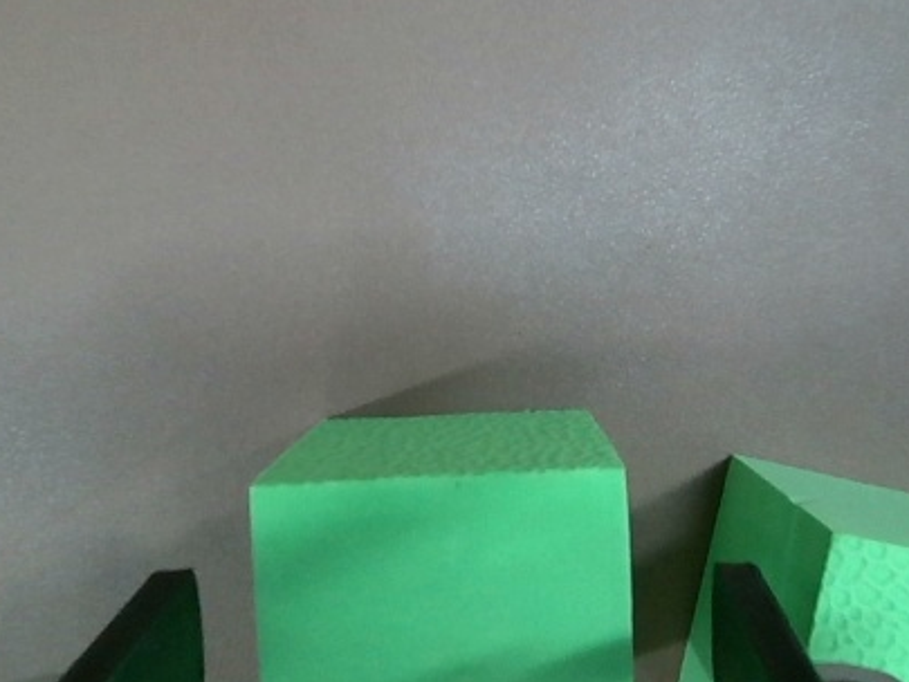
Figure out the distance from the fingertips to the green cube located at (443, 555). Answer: 1.4 inches
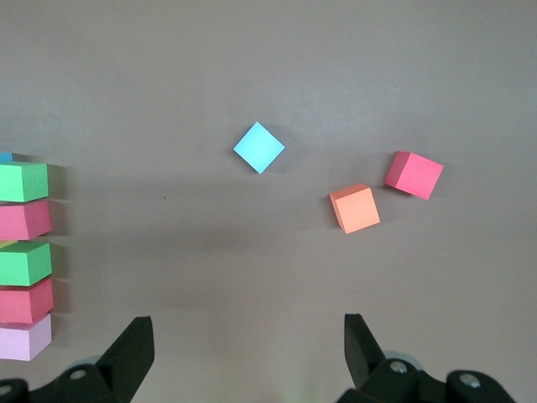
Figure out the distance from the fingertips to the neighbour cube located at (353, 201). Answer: 15.9 inches
